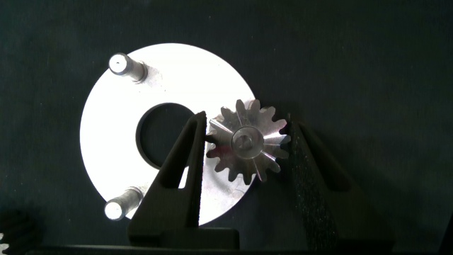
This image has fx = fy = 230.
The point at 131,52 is 0.0 in above the table.
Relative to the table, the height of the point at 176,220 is 4.2 in.
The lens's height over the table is 6.8 in.
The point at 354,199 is 3.9 in above the table.
